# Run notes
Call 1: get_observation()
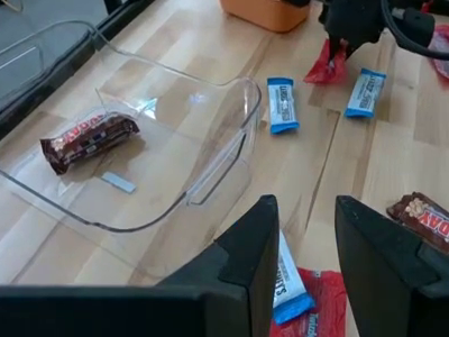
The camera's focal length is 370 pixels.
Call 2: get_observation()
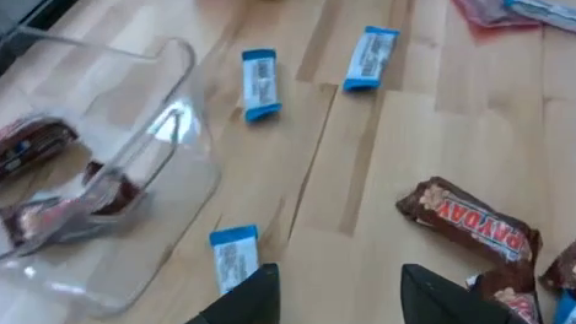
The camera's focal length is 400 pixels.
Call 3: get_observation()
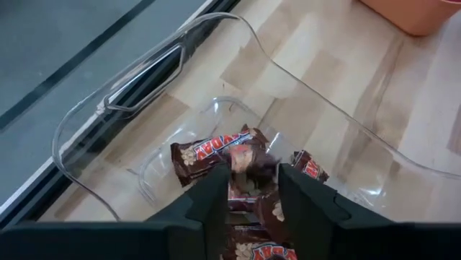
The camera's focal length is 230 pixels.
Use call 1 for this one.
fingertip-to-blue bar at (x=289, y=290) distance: 0.20 m
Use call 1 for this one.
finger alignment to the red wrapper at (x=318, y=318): 0.02 m right; 0.17 m down
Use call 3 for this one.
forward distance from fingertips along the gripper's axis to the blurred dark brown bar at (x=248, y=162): 0.09 m
